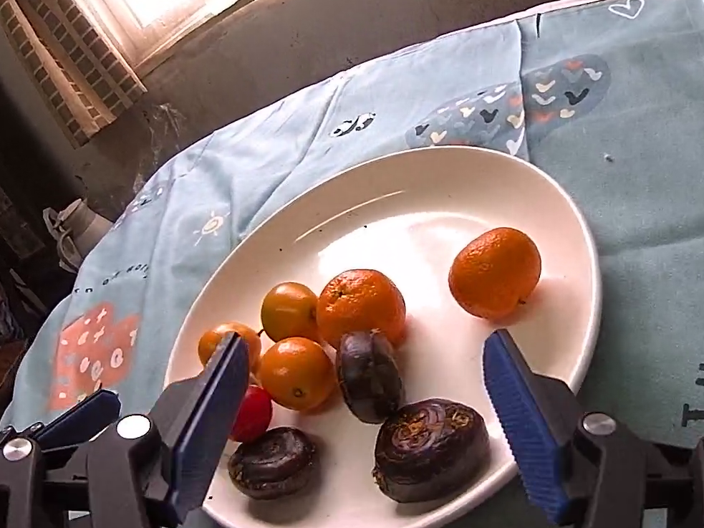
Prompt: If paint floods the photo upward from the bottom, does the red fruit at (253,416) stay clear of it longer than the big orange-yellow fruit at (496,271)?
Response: no

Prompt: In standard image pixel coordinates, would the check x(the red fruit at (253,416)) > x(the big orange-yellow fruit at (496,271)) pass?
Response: no

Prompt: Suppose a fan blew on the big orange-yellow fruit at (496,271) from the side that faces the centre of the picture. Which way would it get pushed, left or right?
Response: right

